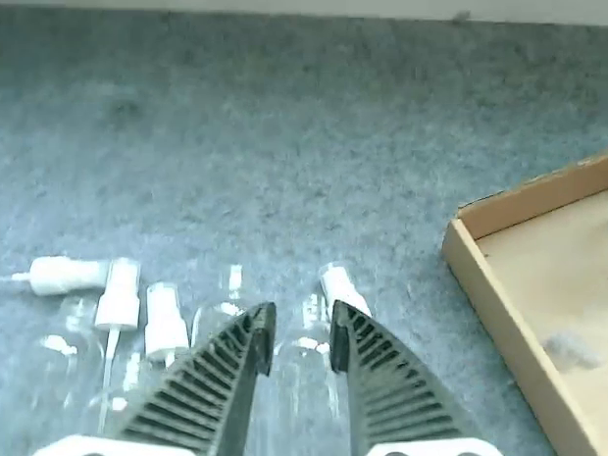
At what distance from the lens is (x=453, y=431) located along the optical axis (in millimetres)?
83

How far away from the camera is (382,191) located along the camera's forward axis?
0.296 metres

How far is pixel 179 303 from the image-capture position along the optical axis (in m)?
0.271

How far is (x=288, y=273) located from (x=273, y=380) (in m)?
0.064

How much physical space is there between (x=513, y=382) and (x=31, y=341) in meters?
0.276

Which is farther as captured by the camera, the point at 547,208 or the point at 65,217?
the point at 65,217

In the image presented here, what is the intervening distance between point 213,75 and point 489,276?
0.895ft

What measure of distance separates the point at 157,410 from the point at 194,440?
0.011 metres

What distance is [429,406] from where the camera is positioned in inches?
3.53

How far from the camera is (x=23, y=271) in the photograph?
0.968 ft

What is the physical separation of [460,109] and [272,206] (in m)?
0.156

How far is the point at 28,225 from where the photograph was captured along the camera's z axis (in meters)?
0.313

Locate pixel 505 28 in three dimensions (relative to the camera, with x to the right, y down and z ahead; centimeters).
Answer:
(16.4, -16.2, 35.9)

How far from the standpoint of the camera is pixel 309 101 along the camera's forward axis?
344mm

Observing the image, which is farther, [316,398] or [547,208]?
[547,208]

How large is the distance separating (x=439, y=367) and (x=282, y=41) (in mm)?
291

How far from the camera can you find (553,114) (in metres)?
0.312

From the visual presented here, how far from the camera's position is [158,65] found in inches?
15.12

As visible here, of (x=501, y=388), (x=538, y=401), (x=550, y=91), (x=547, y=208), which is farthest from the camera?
(x=550, y=91)

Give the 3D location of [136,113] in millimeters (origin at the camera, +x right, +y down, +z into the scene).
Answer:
(-133, -92, 358)

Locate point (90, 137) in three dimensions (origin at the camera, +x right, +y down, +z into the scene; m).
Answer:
(-0.166, -0.070, 0.350)

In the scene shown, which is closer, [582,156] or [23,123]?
[582,156]

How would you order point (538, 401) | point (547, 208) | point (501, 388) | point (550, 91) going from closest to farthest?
point (538, 401)
point (501, 388)
point (547, 208)
point (550, 91)
